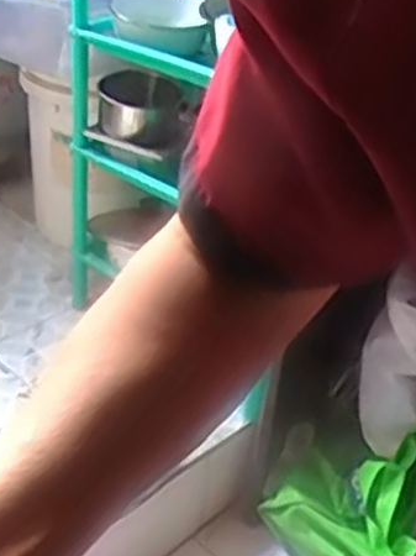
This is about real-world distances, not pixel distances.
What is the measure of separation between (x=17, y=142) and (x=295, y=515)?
3.463 ft

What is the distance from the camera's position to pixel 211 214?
14.55 inches

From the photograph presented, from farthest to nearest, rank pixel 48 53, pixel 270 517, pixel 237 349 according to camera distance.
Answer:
pixel 48 53 → pixel 270 517 → pixel 237 349

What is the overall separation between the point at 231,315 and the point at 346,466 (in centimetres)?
95.2

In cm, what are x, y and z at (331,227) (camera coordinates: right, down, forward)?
(4.6, -1.9, 32.7)

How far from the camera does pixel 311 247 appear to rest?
1.097ft

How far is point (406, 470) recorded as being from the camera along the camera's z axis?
1111mm

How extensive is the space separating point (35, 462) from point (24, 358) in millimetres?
1038

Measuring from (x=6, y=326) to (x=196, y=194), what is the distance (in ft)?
3.655

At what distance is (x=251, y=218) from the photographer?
1.147 feet

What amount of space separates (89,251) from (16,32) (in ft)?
1.226

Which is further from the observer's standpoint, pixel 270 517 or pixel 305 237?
pixel 270 517

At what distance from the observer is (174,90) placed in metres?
1.333

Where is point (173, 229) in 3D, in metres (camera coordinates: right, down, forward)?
(-0.016, -0.022, 0.401)

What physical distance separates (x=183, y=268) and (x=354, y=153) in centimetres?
10.2

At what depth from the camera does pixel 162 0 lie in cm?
129.3

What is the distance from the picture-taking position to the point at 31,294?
4.956ft

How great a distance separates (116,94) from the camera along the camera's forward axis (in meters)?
1.319

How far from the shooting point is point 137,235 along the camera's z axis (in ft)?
4.725

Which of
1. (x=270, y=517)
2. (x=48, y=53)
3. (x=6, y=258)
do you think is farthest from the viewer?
(x=6, y=258)

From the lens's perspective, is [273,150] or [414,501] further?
[414,501]

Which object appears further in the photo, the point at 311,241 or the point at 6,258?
the point at 6,258

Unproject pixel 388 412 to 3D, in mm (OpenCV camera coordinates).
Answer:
(237, 176, 1179)
